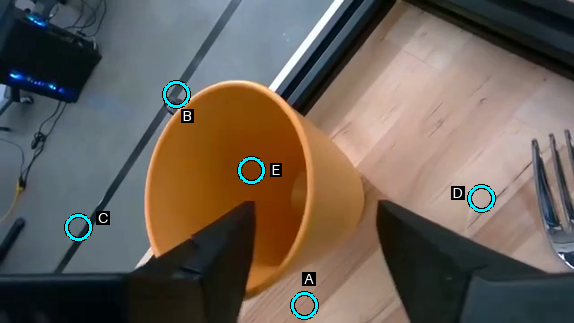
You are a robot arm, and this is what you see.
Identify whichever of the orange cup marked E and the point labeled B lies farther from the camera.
the point labeled B
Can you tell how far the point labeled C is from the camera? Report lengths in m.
roughly 1.95 meters
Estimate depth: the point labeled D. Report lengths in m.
roughly 0.15 meters
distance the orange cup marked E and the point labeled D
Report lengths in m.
roughly 0.12 meters
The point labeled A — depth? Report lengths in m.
roughly 0.19 meters
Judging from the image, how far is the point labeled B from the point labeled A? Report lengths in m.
roughly 1.66 meters
